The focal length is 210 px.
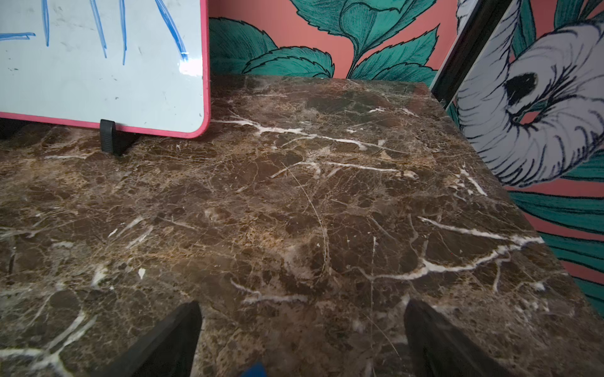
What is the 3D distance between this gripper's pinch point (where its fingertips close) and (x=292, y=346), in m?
0.069

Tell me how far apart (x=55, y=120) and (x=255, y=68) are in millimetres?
272

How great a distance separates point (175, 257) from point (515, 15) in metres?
0.506

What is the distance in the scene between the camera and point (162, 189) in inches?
8.38

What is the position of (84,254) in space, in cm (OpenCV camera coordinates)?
(-17.4, 4.6, 17.1)

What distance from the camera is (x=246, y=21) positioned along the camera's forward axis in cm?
32.9

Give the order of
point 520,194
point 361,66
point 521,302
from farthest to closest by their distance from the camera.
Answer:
point 361,66
point 520,194
point 521,302

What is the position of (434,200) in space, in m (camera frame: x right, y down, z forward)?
(0.150, 0.007, 0.234)

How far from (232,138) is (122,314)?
189 millimetres

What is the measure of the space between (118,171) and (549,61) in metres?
0.515

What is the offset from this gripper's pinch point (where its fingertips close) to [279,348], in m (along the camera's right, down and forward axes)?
(-0.014, 0.048, 0.049)

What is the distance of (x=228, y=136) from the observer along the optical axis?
267 millimetres

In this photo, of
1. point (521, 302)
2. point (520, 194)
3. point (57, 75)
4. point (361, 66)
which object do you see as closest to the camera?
point (521, 302)

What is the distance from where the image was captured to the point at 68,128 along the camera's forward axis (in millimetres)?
253

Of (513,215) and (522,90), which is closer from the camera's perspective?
(513,215)

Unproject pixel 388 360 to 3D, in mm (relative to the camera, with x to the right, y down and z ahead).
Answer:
(62, 107, 145)

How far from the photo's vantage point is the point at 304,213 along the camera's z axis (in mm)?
210

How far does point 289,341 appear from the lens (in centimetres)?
14.7

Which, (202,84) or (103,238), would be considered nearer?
(103,238)

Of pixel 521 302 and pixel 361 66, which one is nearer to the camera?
pixel 521 302

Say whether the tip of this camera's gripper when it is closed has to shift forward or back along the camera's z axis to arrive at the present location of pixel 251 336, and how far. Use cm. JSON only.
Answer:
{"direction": "forward", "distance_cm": 5.2}

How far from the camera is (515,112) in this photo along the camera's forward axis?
29.4 cm

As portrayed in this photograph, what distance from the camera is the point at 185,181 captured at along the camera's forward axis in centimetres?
22.1

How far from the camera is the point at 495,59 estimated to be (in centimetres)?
32.0

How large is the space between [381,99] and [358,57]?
8.8 centimetres

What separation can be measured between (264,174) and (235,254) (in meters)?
0.090

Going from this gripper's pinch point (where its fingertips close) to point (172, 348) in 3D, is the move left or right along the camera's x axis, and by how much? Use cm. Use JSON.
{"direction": "left", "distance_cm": 4.7}
